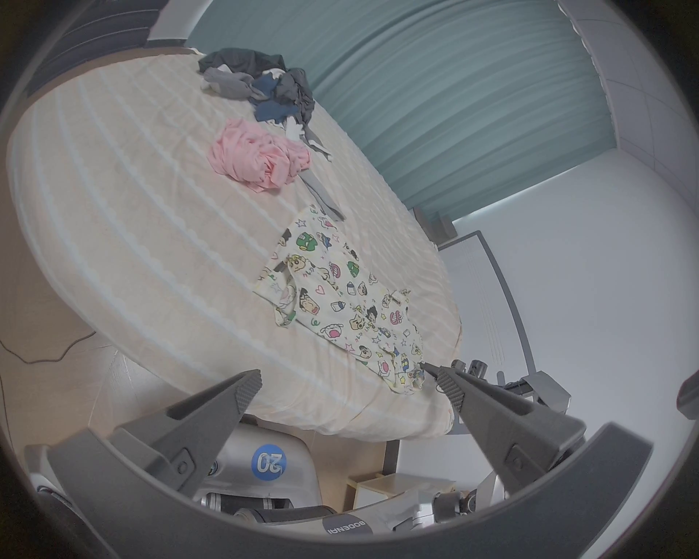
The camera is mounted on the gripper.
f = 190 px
Pixel [429, 205] — depth? (in centimeters) Tell me briefly.
=> In camera coordinates, pixel [429, 205] has a depth of 171.7 cm.
What distance is pixel [478, 317] from the camera at? (in centimeters) Tell me briefly.
=> The scene depth at pixel [478, 317] is 104.6 cm.
Which one's nearer, pixel [389, 385] or pixel [176, 234]? Answer in a sentence.
=> Comparing pixel [389, 385] and pixel [176, 234], the smaller distance from the camera belongs to pixel [176, 234].
Determine whether pixel [347, 389] or pixel [300, 193] is closer to the camera. Answer in a sentence.
=> Between pixel [347, 389] and pixel [300, 193], the lens is nearest to pixel [347, 389].
In this picture, how far from the camera is pixel [392, 438]? (in centimeters) Tell me briefly.
=> From the lens, pixel [392, 438] is about 47.6 cm away.
What is the Euclidean distance between pixel [429, 205] and pixel [392, 438]? (in centimeters) Answer in a sentence.
=> The real-world distance between pixel [429, 205] and pixel [392, 438] is approximately 187.7 cm.
Roughly how far is pixel [300, 193] from pixel [347, 389] in the actual scene? (in centimeters) Answer in a sentence.
=> A straight line from pixel [300, 193] to pixel [347, 389] would be 51.6 cm long.
